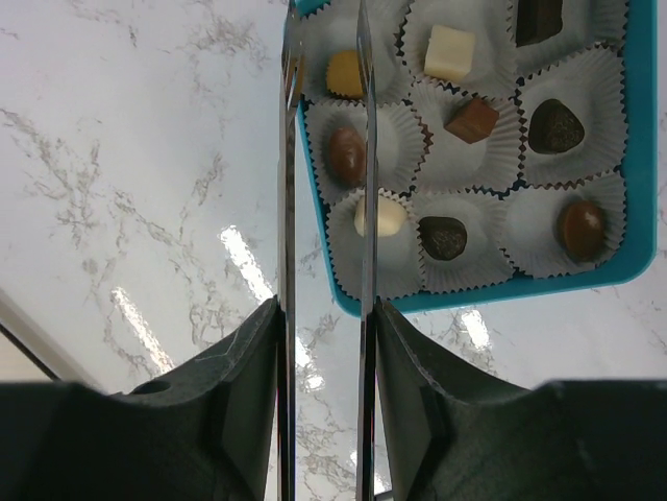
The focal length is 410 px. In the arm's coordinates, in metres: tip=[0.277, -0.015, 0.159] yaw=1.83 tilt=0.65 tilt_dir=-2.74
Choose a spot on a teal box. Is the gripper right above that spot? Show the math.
Teal box: at (636, 255)
Spot straight below the gripper: (348, 238)
Offset right in the picture ~ 0.169 m
Offset up in the picture ~ -0.001 m
Picture right, in the arm's axes = (cos(yaw), sin(yaw)) = (cos(1.83), sin(1.83)) = (-0.256, 0.967)
Picture up, in the arm's axes = (-sin(yaw), cos(yaw)) = (-0.967, -0.256)
Move = offset right * picture right + offset up * picture up = 0.169 * (-0.256, 0.967) + (-0.001) * (-0.967, -0.256) = (-0.042, 0.164) m
Goal = tip + move = (0.277, -0.015) + (-0.042, 0.164) = (0.235, 0.149) m
Length of the move = sqrt((-0.042)**2 + 0.164**2) = 0.169 m
Lined up (within 0.02 m)? 0.169 >= 0.02, so no
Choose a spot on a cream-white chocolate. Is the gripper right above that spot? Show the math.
Cream-white chocolate: at (450, 51)
Spot straight below the gripper: (348, 238)
Offset right in the picture ~ 0.060 m
Offset up in the picture ~ 0.113 m
Picture right, in the arm's axes = (cos(yaw), sin(yaw)) = (cos(1.83), sin(1.83)) = (-0.256, 0.967)
Picture up, in the arm's axes = (-sin(yaw), cos(yaw)) = (-0.967, -0.256)
Move = offset right * picture right + offset up * picture up = 0.060 * (-0.256, 0.967) + 0.113 * (-0.967, -0.256) = (-0.125, 0.029) m
Goal = tip + move = (0.277, -0.015) + (-0.125, 0.029) = (0.152, 0.014) m
Length of the move = sqrt((-0.125)**2 + 0.029**2) = 0.128 m
Lined up (within 0.02 m)? 0.128 >= 0.02, so no
